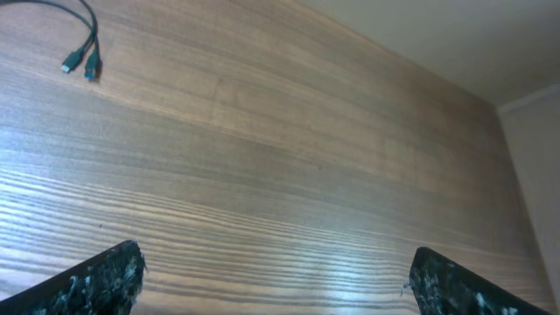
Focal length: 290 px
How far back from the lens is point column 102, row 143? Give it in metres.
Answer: 0.364 meters.
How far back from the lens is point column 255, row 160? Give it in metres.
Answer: 0.461 meters.
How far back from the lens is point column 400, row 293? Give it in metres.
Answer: 0.510 meters.
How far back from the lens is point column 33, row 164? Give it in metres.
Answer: 0.323 meters.
